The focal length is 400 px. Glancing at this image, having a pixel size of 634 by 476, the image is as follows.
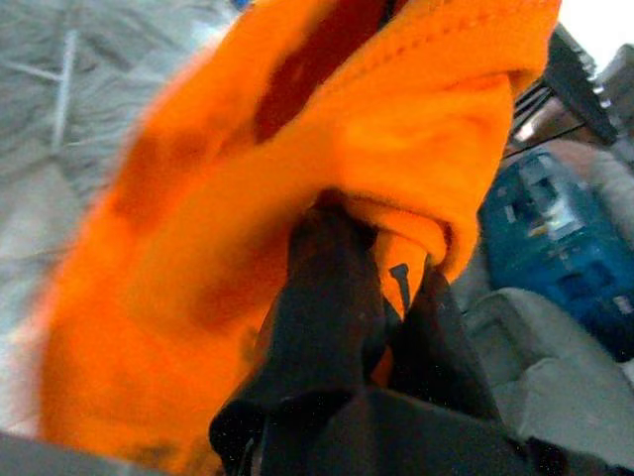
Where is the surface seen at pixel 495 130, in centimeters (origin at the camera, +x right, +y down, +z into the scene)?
(3.4, -1.9, 7.6)

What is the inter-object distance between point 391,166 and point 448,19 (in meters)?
0.028

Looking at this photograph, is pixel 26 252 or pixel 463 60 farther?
pixel 26 252

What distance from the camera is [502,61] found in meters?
0.071

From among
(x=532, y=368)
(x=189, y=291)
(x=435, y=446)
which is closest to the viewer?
(x=435, y=446)

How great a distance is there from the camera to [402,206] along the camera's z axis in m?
0.070

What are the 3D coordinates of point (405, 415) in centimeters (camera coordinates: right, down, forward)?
(1.5, 3.1, 6.8)

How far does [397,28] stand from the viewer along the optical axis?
0.072m

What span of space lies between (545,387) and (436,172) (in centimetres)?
74.4

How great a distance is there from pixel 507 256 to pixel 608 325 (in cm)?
24.1

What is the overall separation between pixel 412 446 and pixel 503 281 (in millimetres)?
962

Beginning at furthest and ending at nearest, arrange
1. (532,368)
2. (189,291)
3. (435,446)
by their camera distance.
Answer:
(532,368)
(189,291)
(435,446)

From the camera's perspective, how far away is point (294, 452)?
0.064 m

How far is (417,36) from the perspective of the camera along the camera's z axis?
7.0cm

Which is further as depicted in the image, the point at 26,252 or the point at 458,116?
the point at 26,252

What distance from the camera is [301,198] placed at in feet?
0.238

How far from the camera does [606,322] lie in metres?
0.798

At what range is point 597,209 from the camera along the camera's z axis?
0.952 m

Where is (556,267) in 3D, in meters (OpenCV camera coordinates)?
(0.495, 0.072, 0.830)

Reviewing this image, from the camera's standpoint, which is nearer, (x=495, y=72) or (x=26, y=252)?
(x=495, y=72)

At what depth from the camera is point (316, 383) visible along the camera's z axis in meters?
0.069

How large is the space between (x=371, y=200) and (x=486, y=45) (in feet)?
0.111

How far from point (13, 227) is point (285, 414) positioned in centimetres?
109.5
